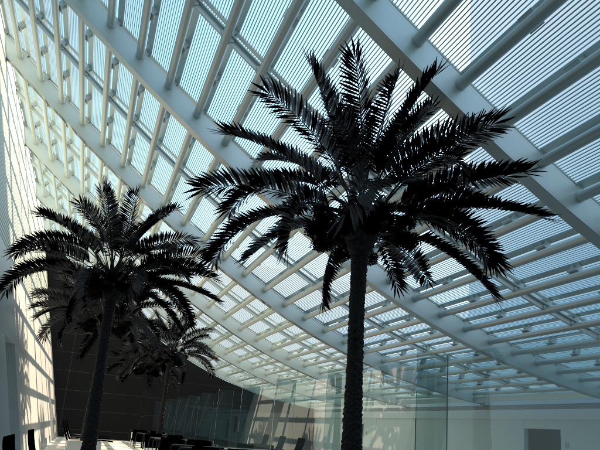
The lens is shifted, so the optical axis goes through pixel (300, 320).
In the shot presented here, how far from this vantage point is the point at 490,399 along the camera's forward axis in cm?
631

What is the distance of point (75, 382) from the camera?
3348 cm

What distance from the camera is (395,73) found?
6488 mm

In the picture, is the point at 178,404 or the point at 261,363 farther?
the point at 261,363

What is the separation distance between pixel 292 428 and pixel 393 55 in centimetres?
804

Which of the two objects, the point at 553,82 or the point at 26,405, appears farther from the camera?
the point at 26,405

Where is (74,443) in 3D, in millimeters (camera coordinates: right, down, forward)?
(-6937, 3811, 15730)

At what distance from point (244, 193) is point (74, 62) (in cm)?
1073

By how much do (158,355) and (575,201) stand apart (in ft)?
59.2

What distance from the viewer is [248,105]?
1143cm

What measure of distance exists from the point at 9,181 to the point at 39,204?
1676 cm

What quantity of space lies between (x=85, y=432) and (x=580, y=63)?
1103 centimetres

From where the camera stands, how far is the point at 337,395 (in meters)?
9.57

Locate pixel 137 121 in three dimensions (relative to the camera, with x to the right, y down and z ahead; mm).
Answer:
(-5010, -6138, 15797)

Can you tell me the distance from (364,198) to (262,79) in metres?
2.09

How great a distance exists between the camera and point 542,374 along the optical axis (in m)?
5.64

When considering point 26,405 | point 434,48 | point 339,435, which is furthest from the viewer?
point 26,405

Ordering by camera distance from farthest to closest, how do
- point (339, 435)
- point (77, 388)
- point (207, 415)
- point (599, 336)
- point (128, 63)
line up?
point (77, 388)
point (207, 415)
point (128, 63)
point (339, 435)
point (599, 336)

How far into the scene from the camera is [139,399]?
3483cm

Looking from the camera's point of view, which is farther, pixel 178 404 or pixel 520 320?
pixel 178 404

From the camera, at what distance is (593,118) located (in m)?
7.86

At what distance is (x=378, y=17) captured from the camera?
25.5ft

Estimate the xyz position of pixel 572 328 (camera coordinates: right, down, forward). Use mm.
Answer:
(6788, 208, 12741)
